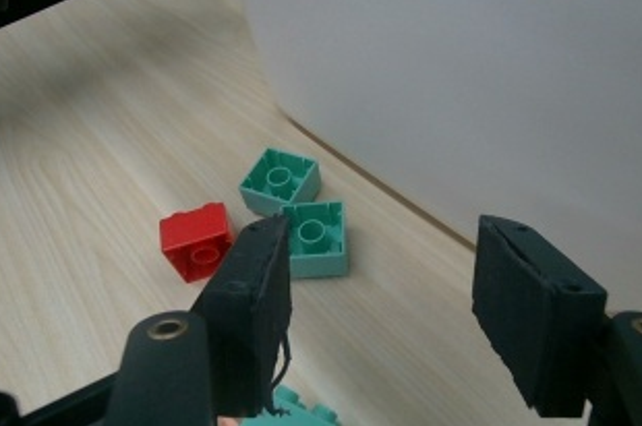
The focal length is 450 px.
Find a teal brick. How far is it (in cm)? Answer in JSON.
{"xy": [280, 183], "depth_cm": 24.5}
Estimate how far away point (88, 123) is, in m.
0.31
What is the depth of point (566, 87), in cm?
12.1
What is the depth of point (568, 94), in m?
0.12
